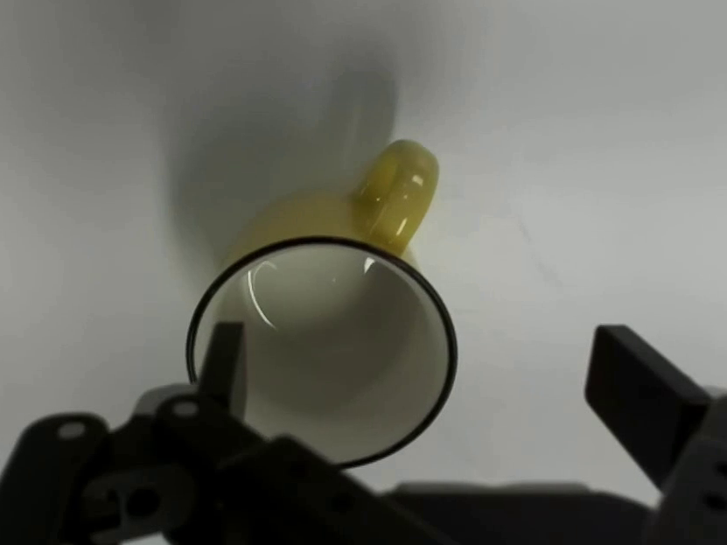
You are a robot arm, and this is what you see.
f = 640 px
Say the depth of the spot at pixel (100, 351). [mm]
Roughly 301 millimetres
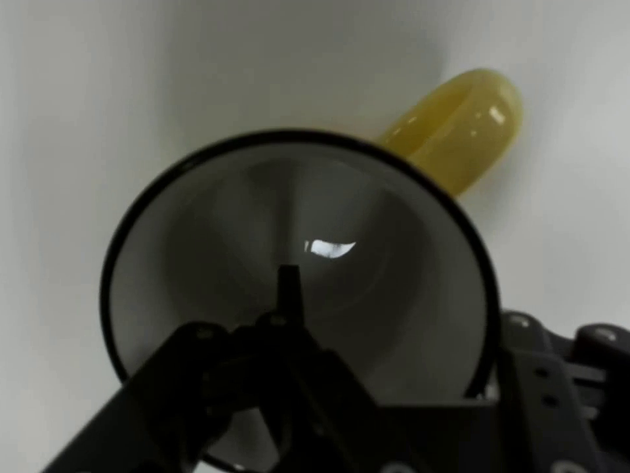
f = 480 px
Say the depth of the spot at pixel (445, 261). [mm]
Roughly 138 millimetres
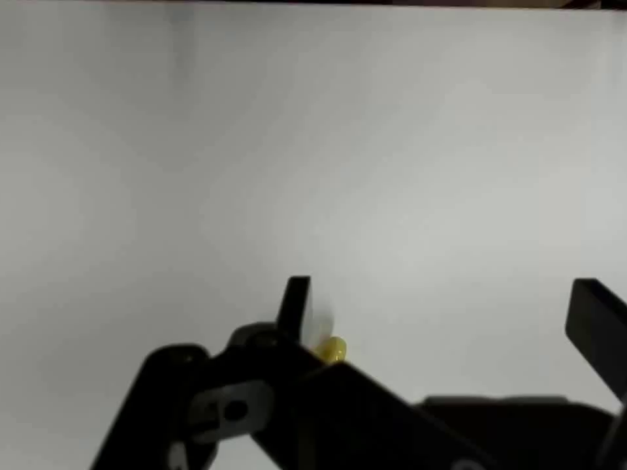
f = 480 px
Say the depth of the spot at pixel (67, 141). [mm]
Roughly 545 millimetres
